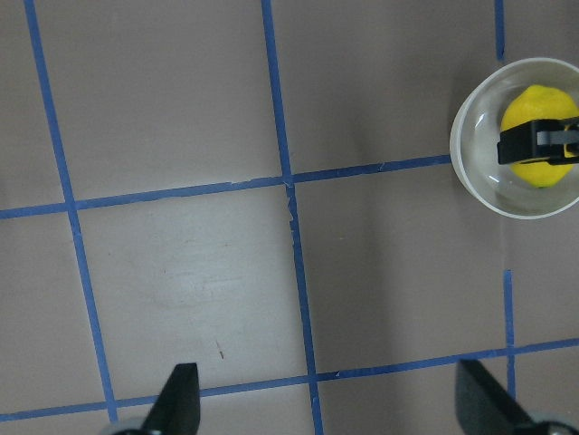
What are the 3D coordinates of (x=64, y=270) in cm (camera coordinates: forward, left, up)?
(46.9, 25.4, -5.7)

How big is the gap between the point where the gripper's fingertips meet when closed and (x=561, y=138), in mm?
292

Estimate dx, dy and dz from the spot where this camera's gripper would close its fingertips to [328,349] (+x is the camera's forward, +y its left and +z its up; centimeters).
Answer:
(33.6, -3.1, -9.6)

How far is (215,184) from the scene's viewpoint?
18.11 inches

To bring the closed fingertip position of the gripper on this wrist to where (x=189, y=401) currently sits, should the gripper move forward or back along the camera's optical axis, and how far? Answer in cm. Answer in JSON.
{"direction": "back", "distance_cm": 2.7}

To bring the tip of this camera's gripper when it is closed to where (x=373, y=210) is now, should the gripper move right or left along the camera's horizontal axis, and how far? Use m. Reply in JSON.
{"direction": "right", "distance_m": 0.079}

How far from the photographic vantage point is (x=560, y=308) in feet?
1.637

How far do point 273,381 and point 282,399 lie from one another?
2.7 cm

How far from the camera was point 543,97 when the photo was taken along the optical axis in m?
0.392

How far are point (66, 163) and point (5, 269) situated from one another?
0.140m

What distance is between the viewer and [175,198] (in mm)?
461

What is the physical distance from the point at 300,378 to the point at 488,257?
0.261 m

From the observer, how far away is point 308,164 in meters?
0.460

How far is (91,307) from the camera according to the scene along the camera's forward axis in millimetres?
477

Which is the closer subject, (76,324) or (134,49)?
(134,49)

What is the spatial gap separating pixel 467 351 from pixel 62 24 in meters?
0.576

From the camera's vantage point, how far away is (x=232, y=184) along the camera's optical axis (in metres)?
0.461

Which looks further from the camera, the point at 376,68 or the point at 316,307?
the point at 316,307

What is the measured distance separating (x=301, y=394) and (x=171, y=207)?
269mm

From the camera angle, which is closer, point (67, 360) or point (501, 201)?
point (501, 201)

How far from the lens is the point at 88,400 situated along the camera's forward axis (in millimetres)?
495

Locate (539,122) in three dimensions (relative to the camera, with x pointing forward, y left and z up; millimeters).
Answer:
(342, -202, 79)

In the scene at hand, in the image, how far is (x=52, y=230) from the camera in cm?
46.1

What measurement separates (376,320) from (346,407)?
0.379 feet

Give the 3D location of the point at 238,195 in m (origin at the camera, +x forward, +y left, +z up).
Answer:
(0.463, 0.059, 0.026)
